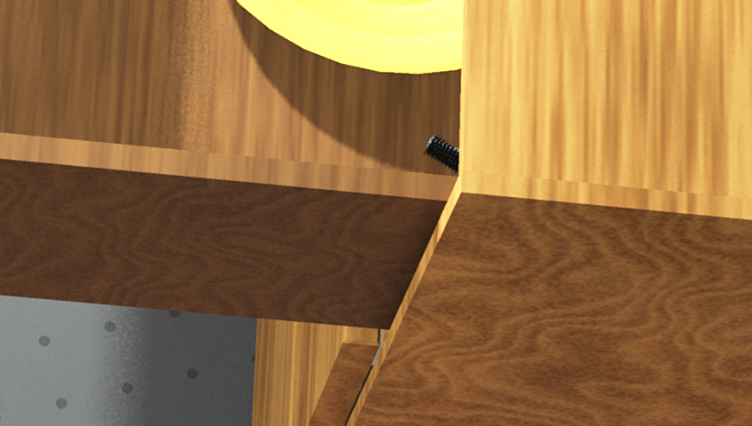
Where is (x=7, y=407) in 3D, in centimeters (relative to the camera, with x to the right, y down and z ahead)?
(-14.7, 7.8, 128.7)

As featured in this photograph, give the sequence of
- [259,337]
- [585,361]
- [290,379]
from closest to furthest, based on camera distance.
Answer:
[585,361], [290,379], [259,337]

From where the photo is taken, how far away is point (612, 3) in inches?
36.40

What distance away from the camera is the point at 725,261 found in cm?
93.2

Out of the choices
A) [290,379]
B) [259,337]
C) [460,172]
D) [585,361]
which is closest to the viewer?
[460,172]

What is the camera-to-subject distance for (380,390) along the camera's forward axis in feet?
3.410

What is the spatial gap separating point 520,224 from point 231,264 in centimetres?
10.7

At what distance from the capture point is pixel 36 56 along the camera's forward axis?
3.402ft

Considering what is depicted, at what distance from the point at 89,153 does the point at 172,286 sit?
0.295 ft

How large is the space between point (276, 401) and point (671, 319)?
26.9 centimetres

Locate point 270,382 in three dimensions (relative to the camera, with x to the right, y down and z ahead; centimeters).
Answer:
(-4.1, 6.5, 123.8)

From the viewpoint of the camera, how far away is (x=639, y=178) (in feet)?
2.966

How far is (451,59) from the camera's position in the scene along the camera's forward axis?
1.039 meters

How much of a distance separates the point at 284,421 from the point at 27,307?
0.172 metres

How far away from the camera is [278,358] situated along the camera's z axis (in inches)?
47.79

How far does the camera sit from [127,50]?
3.421ft

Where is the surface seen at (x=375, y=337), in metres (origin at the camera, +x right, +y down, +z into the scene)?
(0.000, 0.040, 1.030)

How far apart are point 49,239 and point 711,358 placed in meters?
0.209

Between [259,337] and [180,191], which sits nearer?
[180,191]

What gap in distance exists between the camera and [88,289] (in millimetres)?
1000

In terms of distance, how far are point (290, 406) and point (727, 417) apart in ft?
0.600

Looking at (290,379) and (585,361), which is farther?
(290,379)

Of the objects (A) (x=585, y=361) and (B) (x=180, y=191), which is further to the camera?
(A) (x=585, y=361)
